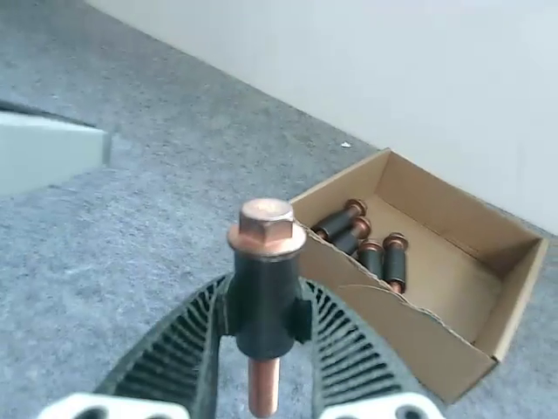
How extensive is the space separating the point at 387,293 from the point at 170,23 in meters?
0.508

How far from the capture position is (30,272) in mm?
238

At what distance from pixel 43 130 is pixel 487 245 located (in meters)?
0.342

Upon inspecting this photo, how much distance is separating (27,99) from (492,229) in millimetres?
445

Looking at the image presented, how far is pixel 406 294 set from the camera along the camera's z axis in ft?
0.981

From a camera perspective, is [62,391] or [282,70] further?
[282,70]

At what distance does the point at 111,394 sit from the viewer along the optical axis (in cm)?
7.5

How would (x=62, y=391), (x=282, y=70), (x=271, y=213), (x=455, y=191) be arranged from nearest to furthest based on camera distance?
(x=271, y=213)
(x=62, y=391)
(x=455, y=191)
(x=282, y=70)

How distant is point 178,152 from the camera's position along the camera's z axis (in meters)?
0.374

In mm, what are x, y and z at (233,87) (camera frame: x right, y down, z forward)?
(-74, -161, 519)

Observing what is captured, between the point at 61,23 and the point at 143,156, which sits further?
the point at 61,23

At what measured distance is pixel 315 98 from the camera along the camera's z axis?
0.500 meters

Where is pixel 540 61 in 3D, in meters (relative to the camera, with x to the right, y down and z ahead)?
(0.239, -0.141, 0.374)

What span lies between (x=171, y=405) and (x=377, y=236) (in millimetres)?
290

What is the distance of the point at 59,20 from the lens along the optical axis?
54.9 cm

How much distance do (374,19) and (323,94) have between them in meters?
0.102

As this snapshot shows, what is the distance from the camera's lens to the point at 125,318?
231 millimetres

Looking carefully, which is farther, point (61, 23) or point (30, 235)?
point (61, 23)

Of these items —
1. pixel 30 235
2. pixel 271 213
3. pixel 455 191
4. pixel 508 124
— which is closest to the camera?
pixel 271 213

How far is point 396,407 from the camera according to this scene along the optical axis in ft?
0.242

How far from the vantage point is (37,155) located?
101mm

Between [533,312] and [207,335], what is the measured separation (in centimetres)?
31.9

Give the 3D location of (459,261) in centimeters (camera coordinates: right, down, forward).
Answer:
(15.0, 4.5, 34.8)
